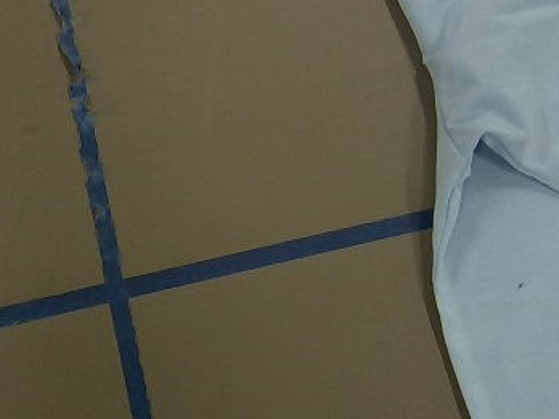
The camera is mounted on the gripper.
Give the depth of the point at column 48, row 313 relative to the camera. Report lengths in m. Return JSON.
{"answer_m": 0.359}

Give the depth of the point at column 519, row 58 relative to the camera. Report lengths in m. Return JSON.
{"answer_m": 0.419}

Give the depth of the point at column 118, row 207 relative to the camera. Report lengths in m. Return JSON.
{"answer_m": 0.377}

